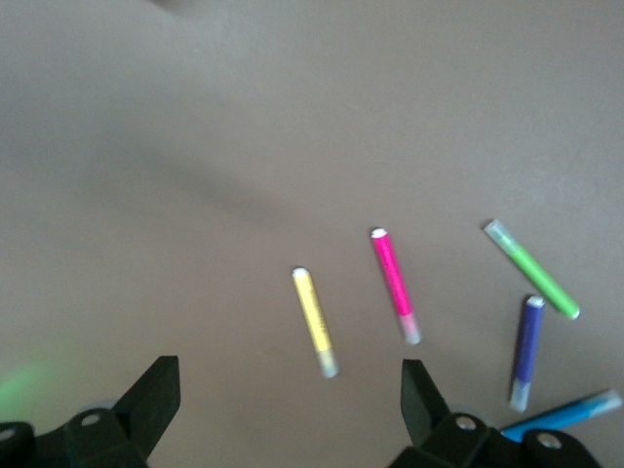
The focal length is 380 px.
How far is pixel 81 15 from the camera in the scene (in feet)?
1.232

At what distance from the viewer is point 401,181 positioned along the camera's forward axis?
379 mm

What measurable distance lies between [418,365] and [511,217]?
0.939ft

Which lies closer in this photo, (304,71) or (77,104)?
(304,71)

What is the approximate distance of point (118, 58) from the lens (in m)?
0.381

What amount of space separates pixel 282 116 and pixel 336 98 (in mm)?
57

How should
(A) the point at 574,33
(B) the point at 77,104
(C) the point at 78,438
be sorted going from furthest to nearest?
(B) the point at 77,104
(A) the point at 574,33
(C) the point at 78,438

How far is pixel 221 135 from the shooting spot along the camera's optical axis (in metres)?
0.388

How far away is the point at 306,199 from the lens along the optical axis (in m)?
0.394

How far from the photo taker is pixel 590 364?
40.0 centimetres

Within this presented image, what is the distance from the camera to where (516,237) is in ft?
1.239

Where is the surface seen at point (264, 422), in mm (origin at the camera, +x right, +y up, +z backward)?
(-63, -230, -468)

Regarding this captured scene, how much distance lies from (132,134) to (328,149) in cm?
21.0

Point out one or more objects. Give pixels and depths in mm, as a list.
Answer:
- yellow pen [315,320]: 416 mm

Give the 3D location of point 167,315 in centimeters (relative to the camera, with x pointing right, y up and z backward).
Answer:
(-17.6, -9.2, -44.8)

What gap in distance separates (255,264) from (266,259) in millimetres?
14

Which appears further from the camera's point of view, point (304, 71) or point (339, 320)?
point (339, 320)

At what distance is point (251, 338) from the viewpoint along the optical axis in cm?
44.2
